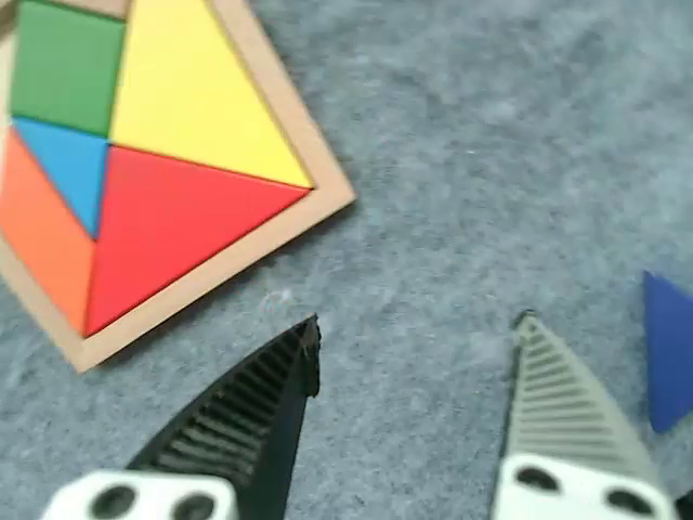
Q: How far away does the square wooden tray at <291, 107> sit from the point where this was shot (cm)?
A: It's 15.8cm away.
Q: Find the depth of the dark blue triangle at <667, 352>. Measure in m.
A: That's 0.174m.
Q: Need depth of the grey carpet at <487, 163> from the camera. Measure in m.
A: Somewhere near 0.168m.
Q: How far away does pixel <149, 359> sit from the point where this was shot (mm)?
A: It's 192mm away.
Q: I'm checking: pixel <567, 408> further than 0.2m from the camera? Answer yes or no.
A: no
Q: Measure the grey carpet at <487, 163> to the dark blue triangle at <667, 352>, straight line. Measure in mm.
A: roughly 93mm
